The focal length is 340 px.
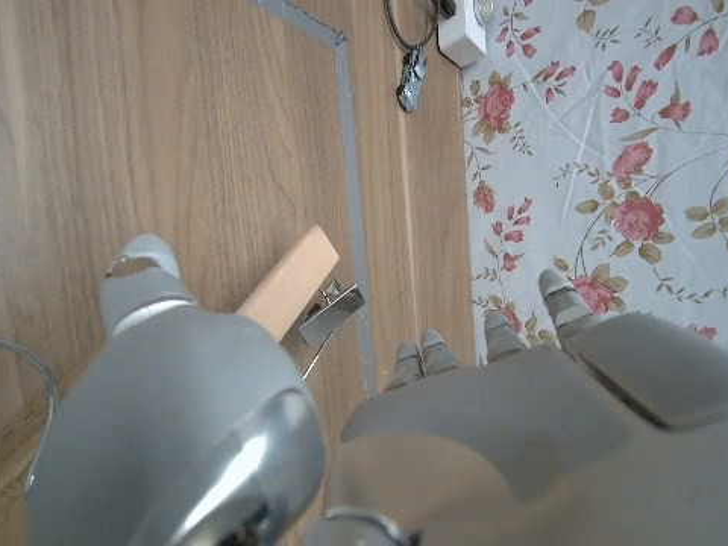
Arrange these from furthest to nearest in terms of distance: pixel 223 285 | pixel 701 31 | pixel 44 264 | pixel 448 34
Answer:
1. pixel 448 34
2. pixel 701 31
3. pixel 223 285
4. pixel 44 264

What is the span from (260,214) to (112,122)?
0.10 m

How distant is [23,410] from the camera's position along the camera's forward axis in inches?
7.02

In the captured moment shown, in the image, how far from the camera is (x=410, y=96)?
42.3cm

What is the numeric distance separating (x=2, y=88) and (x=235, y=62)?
0.14 meters

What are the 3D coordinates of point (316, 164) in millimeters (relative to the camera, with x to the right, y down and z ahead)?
(-45, -95, 324)

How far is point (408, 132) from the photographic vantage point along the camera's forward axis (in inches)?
17.24

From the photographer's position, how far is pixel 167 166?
23.2cm

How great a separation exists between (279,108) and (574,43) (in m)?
0.40

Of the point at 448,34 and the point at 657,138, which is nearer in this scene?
the point at 657,138

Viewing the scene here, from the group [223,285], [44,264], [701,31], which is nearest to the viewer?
[44,264]

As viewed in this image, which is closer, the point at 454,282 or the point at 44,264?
the point at 44,264

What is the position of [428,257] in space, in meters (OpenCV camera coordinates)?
(0.090, -0.020, 0.467)

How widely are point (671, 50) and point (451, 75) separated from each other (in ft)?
0.85

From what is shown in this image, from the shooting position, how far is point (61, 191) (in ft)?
0.63

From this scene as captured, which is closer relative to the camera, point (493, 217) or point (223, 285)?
point (223, 285)

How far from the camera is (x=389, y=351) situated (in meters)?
0.40

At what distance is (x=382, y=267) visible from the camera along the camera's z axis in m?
0.39

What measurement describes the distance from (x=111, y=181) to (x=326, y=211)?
17.1 cm

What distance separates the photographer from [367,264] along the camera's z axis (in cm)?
37.4

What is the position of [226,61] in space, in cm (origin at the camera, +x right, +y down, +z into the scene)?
(-10.5, -14.8, 26.3)

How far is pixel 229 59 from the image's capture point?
0.870 ft

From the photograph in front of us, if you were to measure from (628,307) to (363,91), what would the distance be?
40.7 cm
